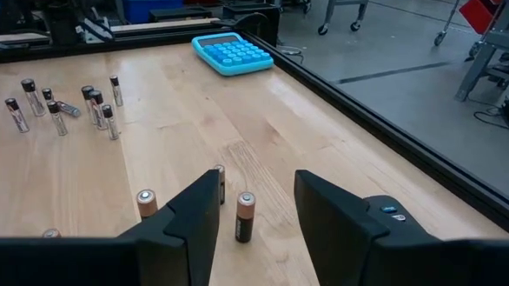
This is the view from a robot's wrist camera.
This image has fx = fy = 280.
Question: The small battery at pixel (x=147, y=202) right of jaws?
Answer: No

Question: Which way along the image's horizontal axis does the small battery at pixel (x=147, y=202) need to go to meet the silver-and-black cylindrical battery at pixel (x=11, y=103)? Reply with left or right.
Answer: left

Question: With respect to the silver-and-black cylindrical battery at pixel (x=11, y=103), where is the small battery at pixel (x=147, y=202) in depth from the camera: farther or closer?
Answer: closer

